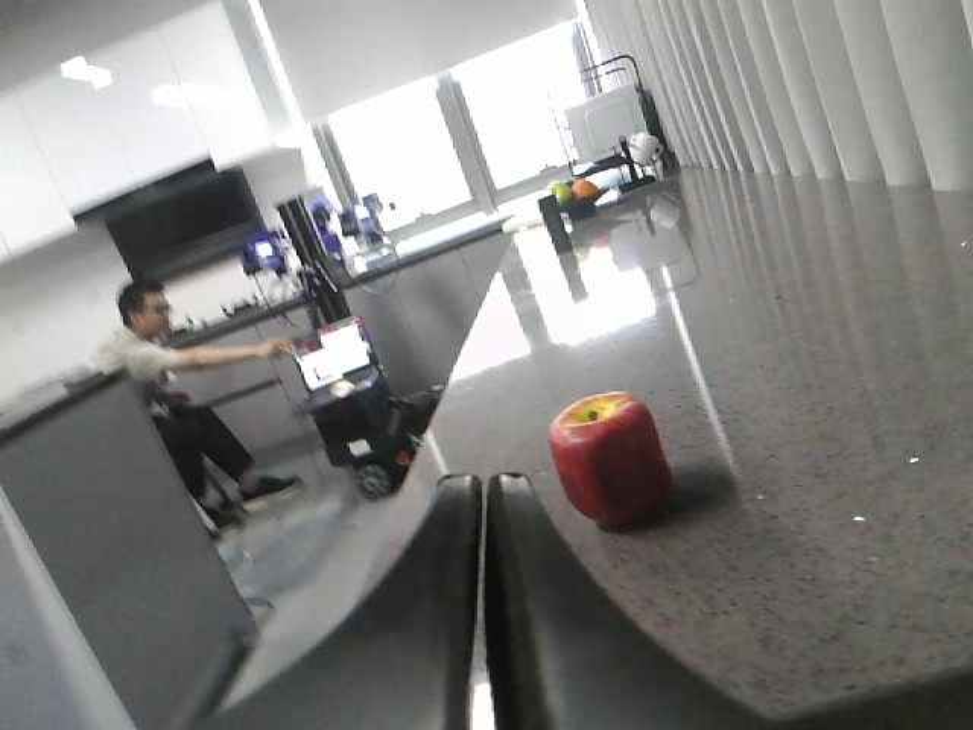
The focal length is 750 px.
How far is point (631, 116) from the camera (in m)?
3.010
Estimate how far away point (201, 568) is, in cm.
228.9
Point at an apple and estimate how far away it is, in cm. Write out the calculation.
Location: (605, 447)
Opposite edges: (588, 396), (630, 521)
Size in the image = sqrt((630 - 588)**2 + (521 - 396)**2) = 132 px
Real size ~ 7.6 cm
Distance = focal length * real size / size in the image = 750 * 7.6 / 132 = 43.2 cm
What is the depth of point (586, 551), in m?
0.412
